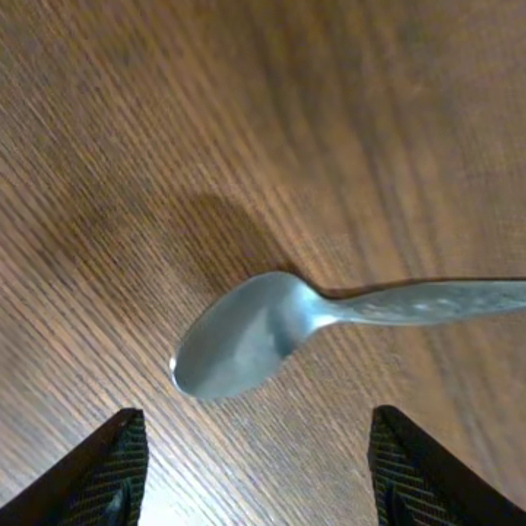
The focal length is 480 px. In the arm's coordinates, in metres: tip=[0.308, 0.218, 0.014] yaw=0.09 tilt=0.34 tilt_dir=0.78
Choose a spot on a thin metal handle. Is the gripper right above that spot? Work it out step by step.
Thin metal handle: at (427, 304)
Going straight down, the gripper lands at: (230, 370)
Offset right in the image ≈ 0.057 m
Offset up in the image ≈ 0.013 m
Image right, in the arm's axes = (cos(yaw), sin(yaw)) = (cos(0.09), sin(0.09)) = (0.996, 0.090)
Image up, in the arm's axes = (-sin(yaw), cos(yaw)) = (-0.090, 0.996)
Move = offset right × image right + offset up × image up = 0.057 × (0.996, 0.090) + 0.013 × (-0.090, 0.996) = (0.056, 0.018) m
Goal = tip + move = (0.308, 0.218) + (0.056, 0.018) = (0.364, 0.236) m
Length of the move = √(0.056² + 0.018²) = 0.059 m
Lined up (within 0.02 m)? 0.059 ≥ 0.02, so no
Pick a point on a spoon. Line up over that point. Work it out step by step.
Spoon: at (271, 313)
Going straight down, the gripper lands at: (230, 370)
Offset right in the image ≈ 0.010 m
Offset up in the image ≈ 0.014 m
Image right, in the arm's axes = (cos(yaw), sin(yaw)) = (cos(0.09), sin(0.09)) = (0.996, 0.090)
Image up, in the arm's axes = (-sin(yaw), cos(yaw)) = (-0.090, 0.996)
Move = offset right × image right + offset up × image up = 0.010 × (0.996, 0.090) + 0.014 × (-0.090, 0.996) = (0.009, 0.015) m
Goal = tip + move = (0.308, 0.218) + (0.009, 0.015) = (0.317, 0.233) m
Length of the move = √(0.009² + 0.015²) = 0.017 m
Lined up already (within 0.02 m)? 0.017 < 0.02, so yes
